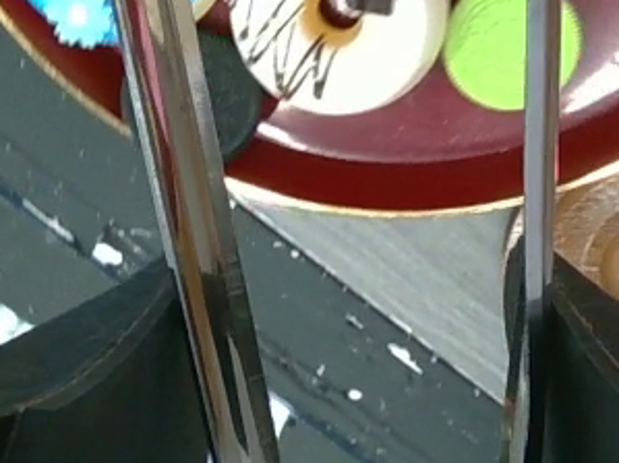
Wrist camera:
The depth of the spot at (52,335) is 9.7 cm.
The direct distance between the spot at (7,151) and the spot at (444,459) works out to 21.3 cm.
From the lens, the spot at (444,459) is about 34.2 cm away.
